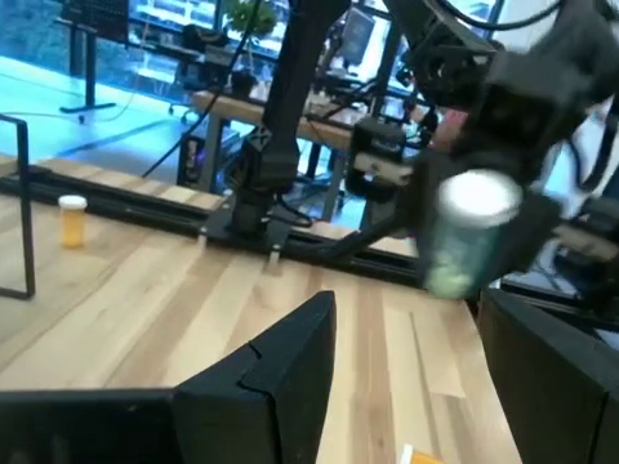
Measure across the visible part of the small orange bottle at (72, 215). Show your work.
Real span ~ 6.6 cm
Edge pixels: (72, 195), (72, 248)
Apparent span = 248 - 195 = 53 px
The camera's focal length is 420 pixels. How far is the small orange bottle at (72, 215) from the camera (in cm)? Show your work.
Distance = focal length * real span / apparent span = 420 * 6.6 / 53 = 52.3 cm
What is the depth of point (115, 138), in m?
3.331
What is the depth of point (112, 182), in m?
0.715
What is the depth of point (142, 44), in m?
3.453
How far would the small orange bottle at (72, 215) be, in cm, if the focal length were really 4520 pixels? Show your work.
Distance = focal length * real span / apparent span = 4520 * 6.6 / 53 = 562.9 cm
